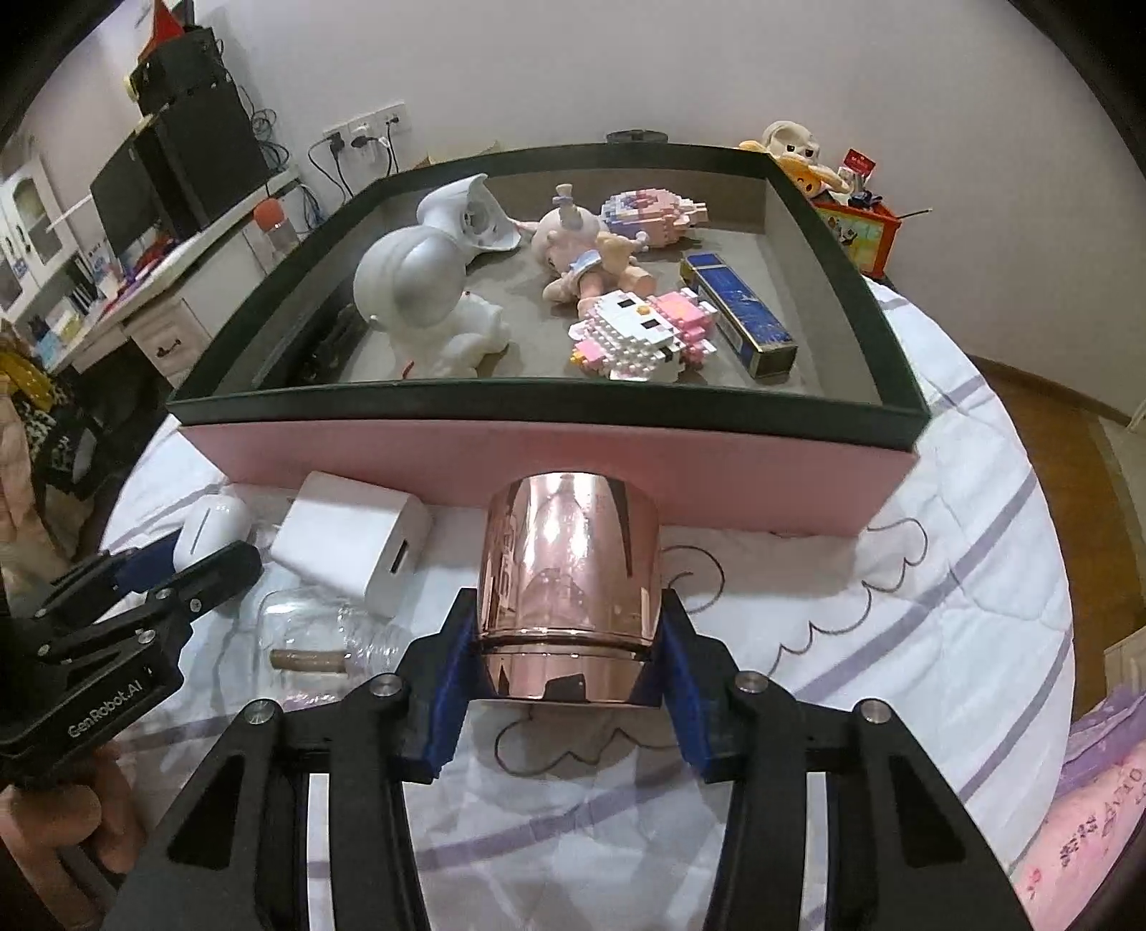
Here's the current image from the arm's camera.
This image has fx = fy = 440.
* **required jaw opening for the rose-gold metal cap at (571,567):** 4.3cm
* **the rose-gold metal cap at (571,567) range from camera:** 9.5cm
